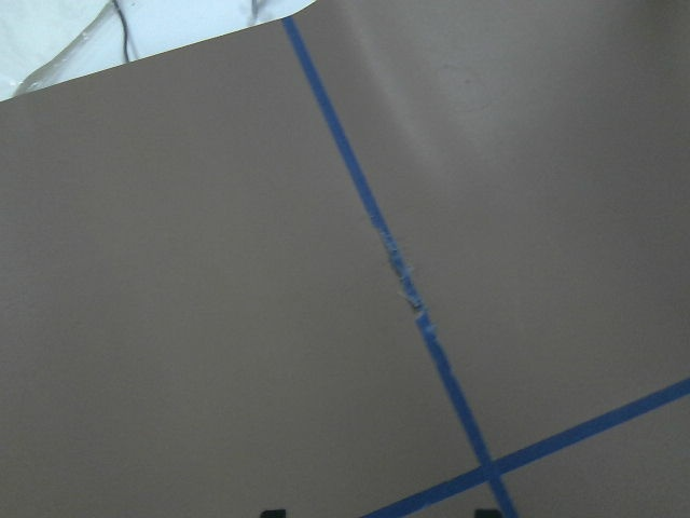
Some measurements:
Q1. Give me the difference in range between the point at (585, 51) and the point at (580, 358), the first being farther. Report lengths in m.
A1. 0.072 m

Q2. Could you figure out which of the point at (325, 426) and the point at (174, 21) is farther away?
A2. the point at (174, 21)

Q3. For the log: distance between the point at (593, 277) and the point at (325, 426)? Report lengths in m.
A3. 0.229 m

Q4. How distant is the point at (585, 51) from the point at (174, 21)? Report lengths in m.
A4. 0.365 m

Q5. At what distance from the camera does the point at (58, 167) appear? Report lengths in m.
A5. 0.402 m

